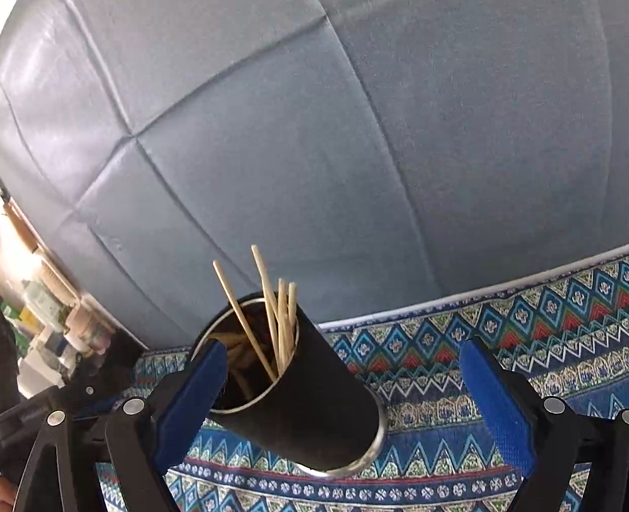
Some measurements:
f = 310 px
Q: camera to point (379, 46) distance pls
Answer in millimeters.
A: 183 mm.
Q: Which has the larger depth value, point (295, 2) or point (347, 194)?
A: Point (347, 194).
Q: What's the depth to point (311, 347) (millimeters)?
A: 194 mm.
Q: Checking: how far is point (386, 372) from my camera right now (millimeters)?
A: 317 mm.
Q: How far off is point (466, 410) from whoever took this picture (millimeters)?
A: 239 mm.
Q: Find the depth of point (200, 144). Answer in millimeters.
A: 258 mm.
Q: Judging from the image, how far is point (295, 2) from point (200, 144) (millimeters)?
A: 148 mm.
